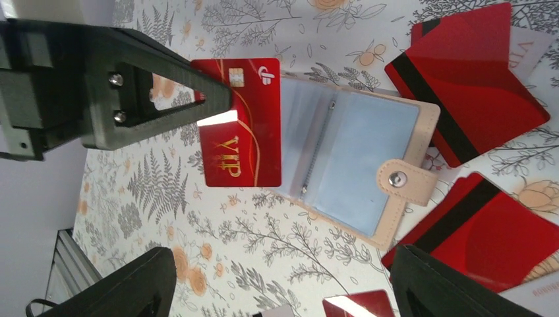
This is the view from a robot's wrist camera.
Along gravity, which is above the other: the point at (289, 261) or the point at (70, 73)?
The point at (70, 73)
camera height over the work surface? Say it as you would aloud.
Two hundred seven millimetres
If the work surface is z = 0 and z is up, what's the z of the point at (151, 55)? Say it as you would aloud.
One hundred thirty-two millimetres
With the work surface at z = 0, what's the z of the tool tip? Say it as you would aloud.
One hundred twenty-eight millimetres
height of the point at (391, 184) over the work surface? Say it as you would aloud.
Thirty-four millimetres
